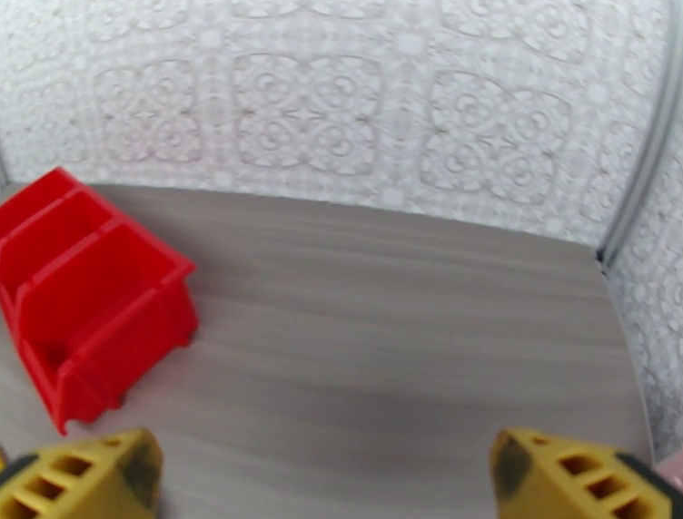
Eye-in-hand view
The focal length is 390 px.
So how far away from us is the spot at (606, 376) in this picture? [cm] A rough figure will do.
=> 30 cm
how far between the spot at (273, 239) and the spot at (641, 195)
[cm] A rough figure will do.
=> 50 cm
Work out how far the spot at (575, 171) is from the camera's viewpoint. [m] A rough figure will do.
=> 0.42 m
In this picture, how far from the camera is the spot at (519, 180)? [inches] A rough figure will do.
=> 18 in
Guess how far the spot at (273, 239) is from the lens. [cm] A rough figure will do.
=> 44 cm
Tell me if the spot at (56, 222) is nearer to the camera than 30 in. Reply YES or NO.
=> YES
